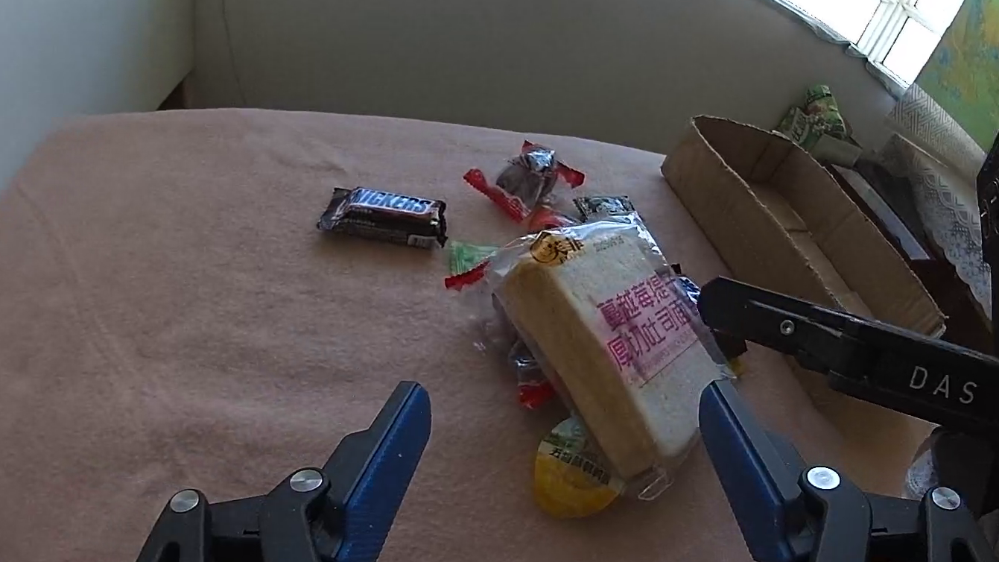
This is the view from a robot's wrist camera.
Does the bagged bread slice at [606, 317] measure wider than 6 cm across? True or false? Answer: true
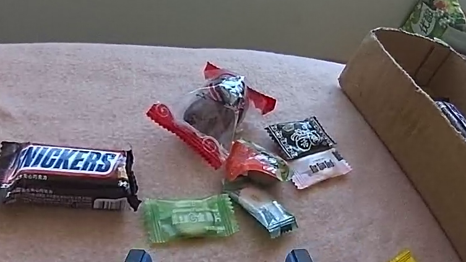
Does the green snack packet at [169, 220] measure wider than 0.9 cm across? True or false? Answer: true
